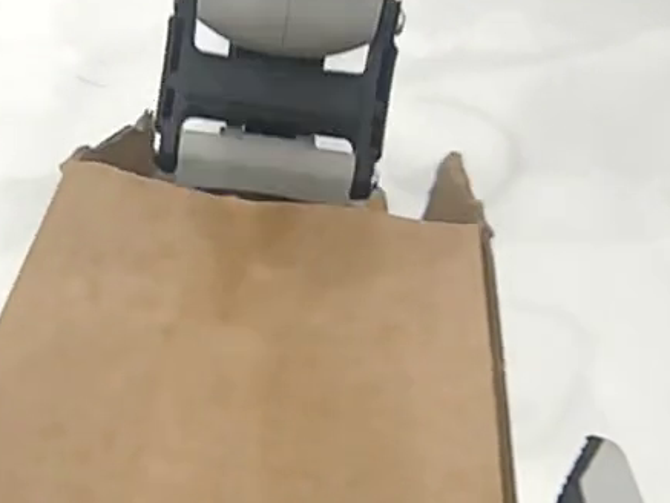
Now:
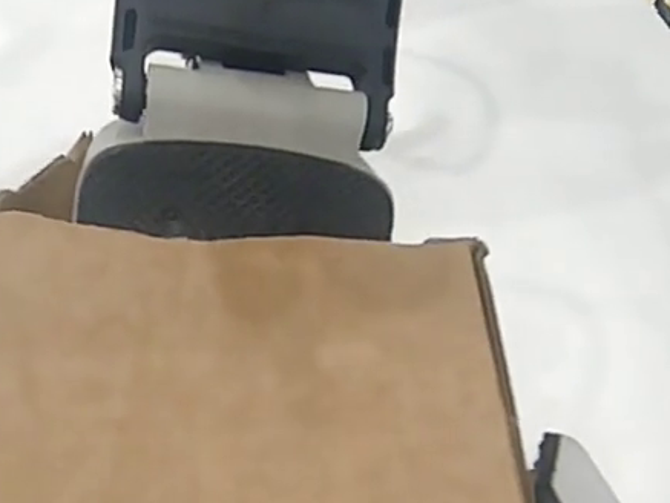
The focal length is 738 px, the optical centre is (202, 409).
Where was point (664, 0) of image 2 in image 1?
out of view
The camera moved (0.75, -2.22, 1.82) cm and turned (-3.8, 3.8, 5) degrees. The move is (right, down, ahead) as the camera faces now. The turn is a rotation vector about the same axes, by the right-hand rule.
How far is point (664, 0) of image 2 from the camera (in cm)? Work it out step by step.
Match in image 1: out of view, so can't triangulate
Depth by eye ≈ 145.2 cm
